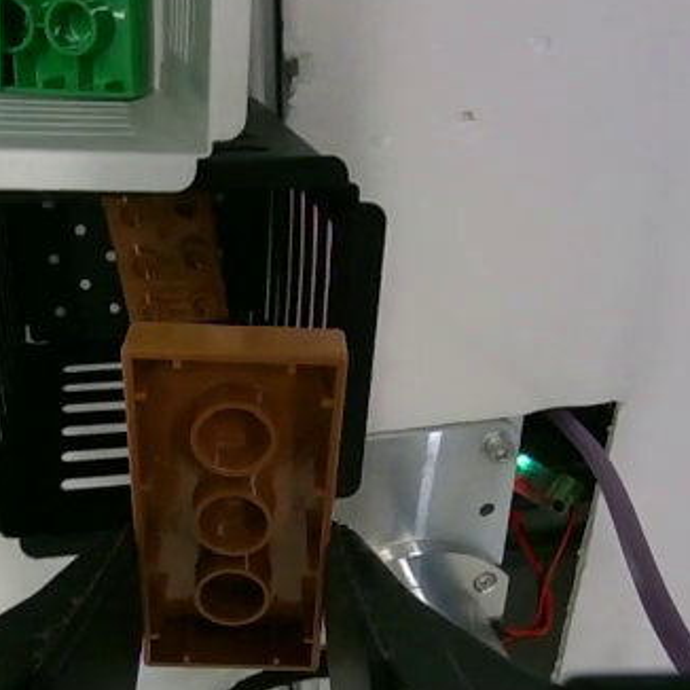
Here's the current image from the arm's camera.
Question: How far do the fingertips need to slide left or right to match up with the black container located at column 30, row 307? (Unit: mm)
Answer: 68 left

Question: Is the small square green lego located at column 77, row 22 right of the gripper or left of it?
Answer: left

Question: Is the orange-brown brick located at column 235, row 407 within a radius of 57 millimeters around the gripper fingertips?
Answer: Yes

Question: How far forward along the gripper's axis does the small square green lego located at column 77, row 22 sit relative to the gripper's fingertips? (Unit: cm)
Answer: 13.2

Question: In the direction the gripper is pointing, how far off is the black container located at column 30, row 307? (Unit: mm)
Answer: 120

